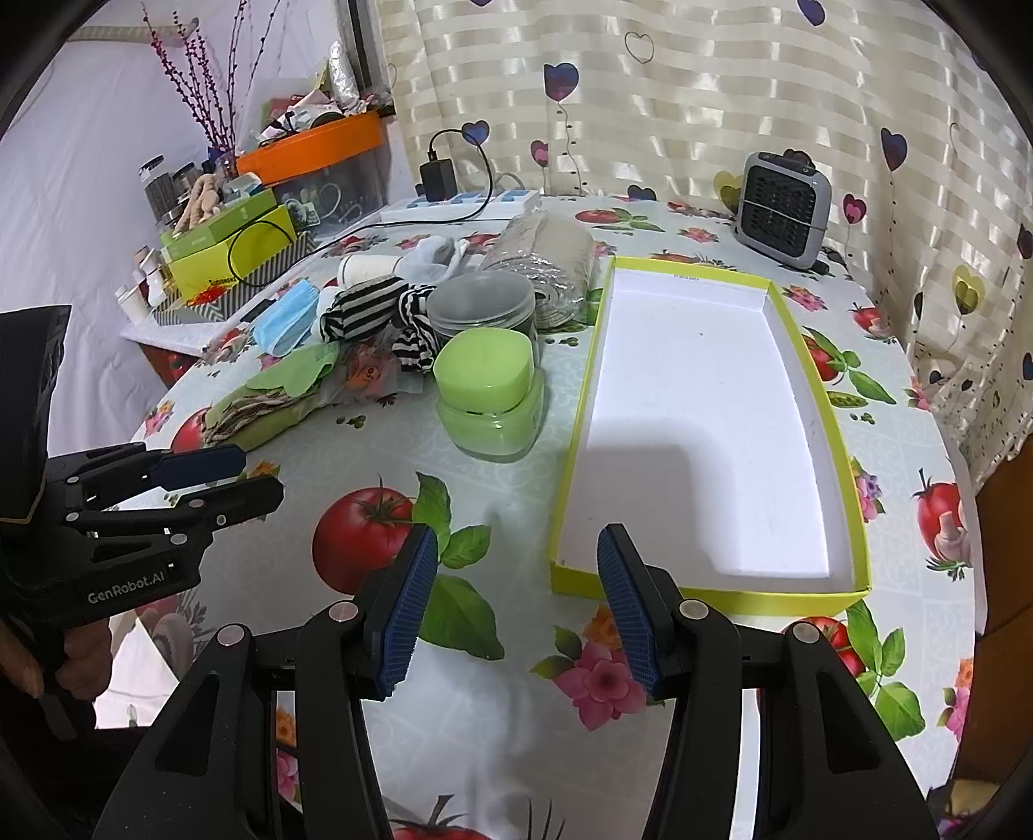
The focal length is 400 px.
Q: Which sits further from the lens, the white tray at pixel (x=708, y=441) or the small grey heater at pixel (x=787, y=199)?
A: the small grey heater
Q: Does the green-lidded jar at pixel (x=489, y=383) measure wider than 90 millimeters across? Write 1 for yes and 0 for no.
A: 0
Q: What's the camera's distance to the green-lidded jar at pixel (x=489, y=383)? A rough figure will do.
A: 18 centimeters
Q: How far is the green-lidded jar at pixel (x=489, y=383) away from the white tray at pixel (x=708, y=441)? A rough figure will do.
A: 13 centimeters
